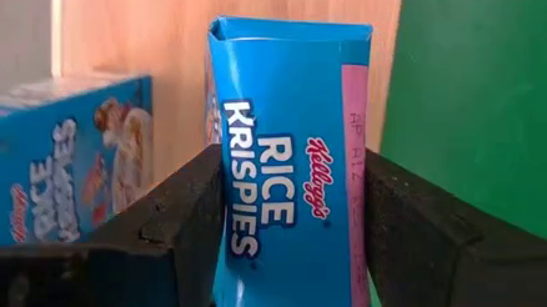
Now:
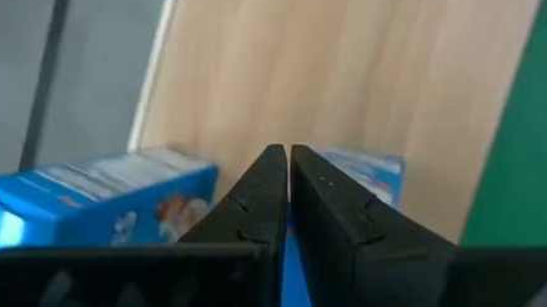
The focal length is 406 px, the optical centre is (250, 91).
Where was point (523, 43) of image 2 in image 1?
out of view
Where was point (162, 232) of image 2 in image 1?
[107, 143]
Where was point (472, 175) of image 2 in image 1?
[390, 26]
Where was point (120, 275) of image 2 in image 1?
on the gripper
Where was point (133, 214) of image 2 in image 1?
[70, 122]
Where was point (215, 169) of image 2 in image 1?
[149, 78]
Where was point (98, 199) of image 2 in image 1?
[26, 107]
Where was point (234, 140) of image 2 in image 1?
[161, 46]
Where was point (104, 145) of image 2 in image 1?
hidden
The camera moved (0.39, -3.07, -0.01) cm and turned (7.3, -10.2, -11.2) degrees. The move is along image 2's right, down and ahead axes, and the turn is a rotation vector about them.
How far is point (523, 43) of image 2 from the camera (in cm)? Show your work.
Match in image 1: out of view, so can't triangulate
Depth ≈ 18.8 cm
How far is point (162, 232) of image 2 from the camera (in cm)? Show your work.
Match in image 1: (107, 143)
Lens distortion: small
Without the rotation = (107, 143) rotated by (-7.3, 10.2, 11.2) degrees = (170, 171)
Parallax in y = 171 − 232 = -61 px
Pixels from centre = 171 − 91 = 80 px
Depth = (focal length × move down − pixels from centre × move ahead) ÷ parallax = (406 × (-3.07) − 80 × (-0.01)) ÷ (-61) = (-1246.42 − (-0.8)) ÷ (-61) = -1245.62 ÷ (-61) = 20.4 cm
